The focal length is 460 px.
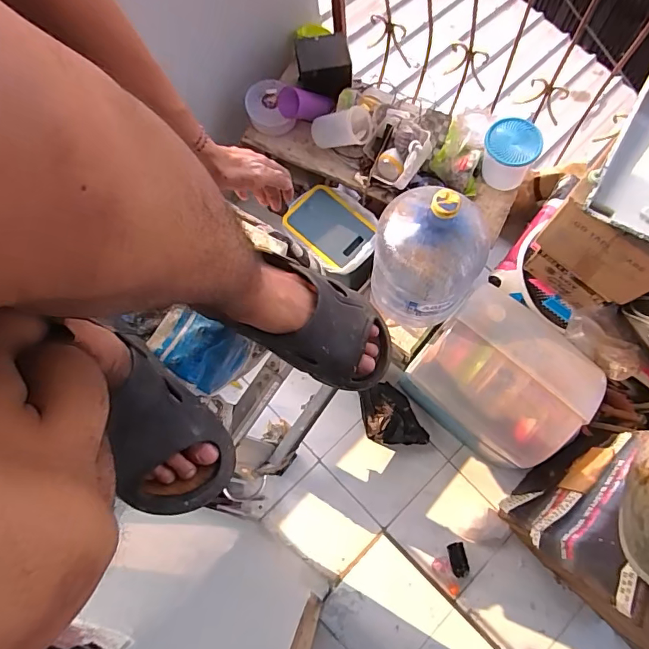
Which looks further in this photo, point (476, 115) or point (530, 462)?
point (476, 115)

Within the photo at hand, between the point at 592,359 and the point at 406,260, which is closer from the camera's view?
the point at 406,260

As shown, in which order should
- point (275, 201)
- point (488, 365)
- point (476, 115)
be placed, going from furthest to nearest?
point (476, 115) > point (488, 365) > point (275, 201)

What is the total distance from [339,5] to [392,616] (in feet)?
5.650

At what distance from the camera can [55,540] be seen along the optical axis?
0.611ft

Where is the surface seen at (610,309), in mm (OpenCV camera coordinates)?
(749, -40, 1105)

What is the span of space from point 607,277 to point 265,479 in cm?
113.6

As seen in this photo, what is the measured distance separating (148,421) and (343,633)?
118.5 centimetres

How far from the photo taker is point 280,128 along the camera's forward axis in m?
1.315

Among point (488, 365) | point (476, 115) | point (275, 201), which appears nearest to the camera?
point (275, 201)

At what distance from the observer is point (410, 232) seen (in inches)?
38.92

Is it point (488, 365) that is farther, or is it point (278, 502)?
point (278, 502)

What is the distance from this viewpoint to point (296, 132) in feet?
4.331

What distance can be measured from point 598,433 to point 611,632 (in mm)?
635

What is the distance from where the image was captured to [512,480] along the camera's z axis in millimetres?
1376

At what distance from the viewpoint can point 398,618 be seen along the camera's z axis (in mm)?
1335

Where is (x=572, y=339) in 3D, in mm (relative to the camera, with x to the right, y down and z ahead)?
(651, 40, 1118)

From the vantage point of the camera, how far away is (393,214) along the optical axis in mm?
1017

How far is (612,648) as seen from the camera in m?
1.284

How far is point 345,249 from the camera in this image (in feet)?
4.305

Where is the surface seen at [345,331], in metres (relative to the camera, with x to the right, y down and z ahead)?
(0.029, 0.009, 0.550)

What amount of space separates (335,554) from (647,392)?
40.97 inches

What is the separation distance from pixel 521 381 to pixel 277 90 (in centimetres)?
101.1
